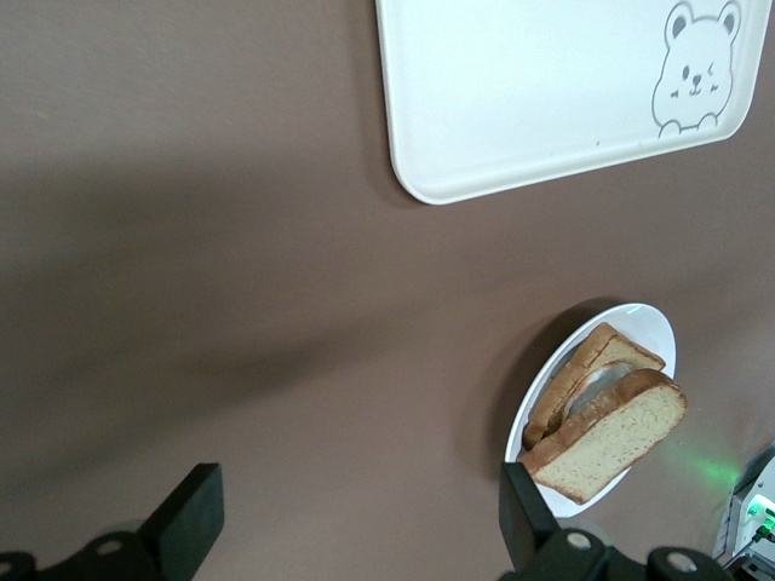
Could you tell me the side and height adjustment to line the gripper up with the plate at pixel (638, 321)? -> 0.231 metres to the right, 0.017 metres up
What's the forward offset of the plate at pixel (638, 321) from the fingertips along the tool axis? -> around 0.257 metres
